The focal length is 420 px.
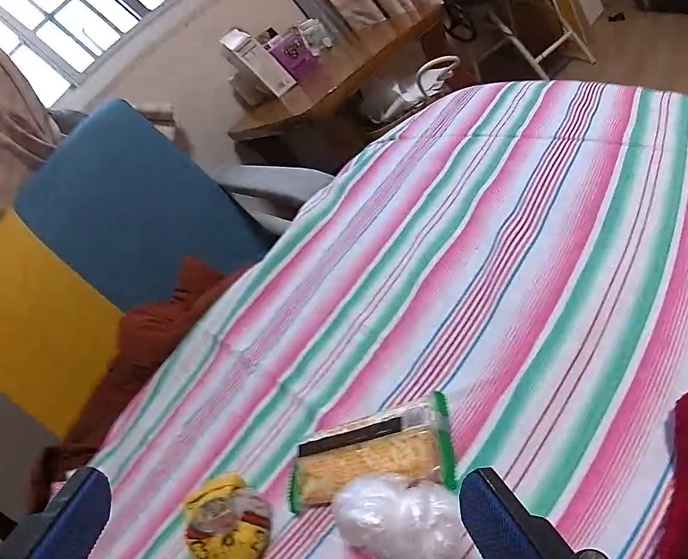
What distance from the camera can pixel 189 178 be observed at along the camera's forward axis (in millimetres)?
924

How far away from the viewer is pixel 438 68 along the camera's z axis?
924mm

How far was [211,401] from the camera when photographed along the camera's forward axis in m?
0.378

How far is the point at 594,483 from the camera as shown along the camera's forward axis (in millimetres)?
161

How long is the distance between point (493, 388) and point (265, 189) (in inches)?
22.75

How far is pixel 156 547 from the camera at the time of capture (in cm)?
28.3

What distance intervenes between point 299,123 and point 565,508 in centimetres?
82.2

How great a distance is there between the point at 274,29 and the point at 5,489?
65.49 inches

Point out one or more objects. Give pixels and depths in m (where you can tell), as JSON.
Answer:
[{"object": "green-edged cracker pack", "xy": [374, 454], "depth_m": 0.227}, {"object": "yellow round packet", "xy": [228, 532], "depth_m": 0.218}, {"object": "clear plastic wad", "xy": [394, 519]}]

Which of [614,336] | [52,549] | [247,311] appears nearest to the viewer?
[52,549]

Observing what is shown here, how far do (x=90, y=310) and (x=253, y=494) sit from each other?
79.8cm

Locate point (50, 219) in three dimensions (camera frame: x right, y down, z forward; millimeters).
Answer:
(-670, -169, 806)

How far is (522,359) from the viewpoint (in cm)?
23.5

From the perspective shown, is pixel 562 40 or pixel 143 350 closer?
pixel 143 350

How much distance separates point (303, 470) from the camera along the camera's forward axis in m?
0.245

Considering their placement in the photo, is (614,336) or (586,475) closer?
(586,475)

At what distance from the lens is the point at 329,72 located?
0.944 m

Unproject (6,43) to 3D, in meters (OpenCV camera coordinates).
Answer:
(-1.004, -0.827, 0.860)
